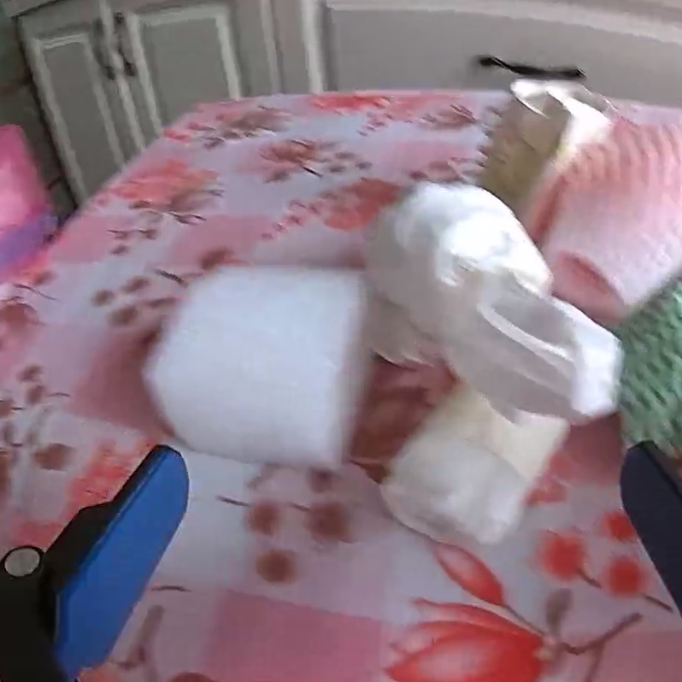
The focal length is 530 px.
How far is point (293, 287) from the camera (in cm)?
18.8
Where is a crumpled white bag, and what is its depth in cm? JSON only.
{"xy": [475, 288], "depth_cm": 15.2}
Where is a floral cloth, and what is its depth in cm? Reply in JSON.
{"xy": [475, 663], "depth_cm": 13.3}
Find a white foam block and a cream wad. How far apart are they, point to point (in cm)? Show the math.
White foam block: pixel (255, 366), depth ≈ 16.6 cm
Cream wad: pixel (467, 466), depth ≈ 16.0 cm
Gap in the image plane ≈ 7.5 cm
Depth gap = 16.6 - 16.0 = 0.6 cm
Straight-line distance = sqrt(gap in the image plane^2 + depth gap^2) = sqrt(7.5^2 + 0.6^2) = 7.5 cm
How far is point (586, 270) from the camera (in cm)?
20.3
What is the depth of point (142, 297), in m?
0.27
